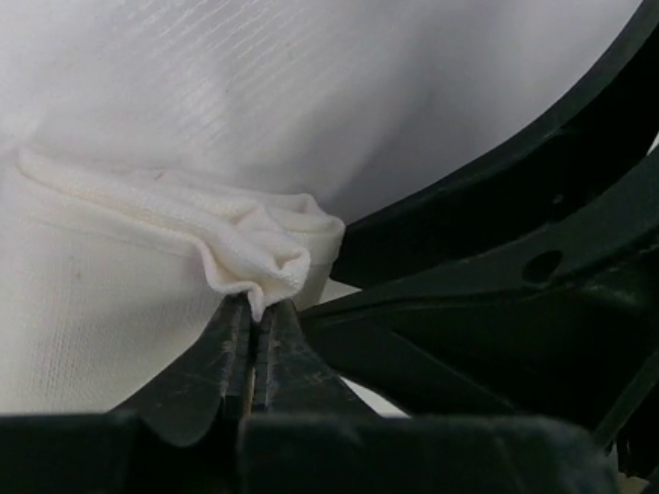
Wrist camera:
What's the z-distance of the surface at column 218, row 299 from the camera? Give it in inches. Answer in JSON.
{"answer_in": 6.0}
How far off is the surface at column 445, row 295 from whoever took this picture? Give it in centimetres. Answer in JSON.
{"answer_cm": 13.1}
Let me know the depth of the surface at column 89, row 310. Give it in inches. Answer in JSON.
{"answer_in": 5.9}
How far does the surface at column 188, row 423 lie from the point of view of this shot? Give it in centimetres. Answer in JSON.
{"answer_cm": 7.1}
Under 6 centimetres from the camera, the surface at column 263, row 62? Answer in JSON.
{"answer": false}
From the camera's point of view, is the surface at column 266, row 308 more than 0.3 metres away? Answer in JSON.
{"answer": false}
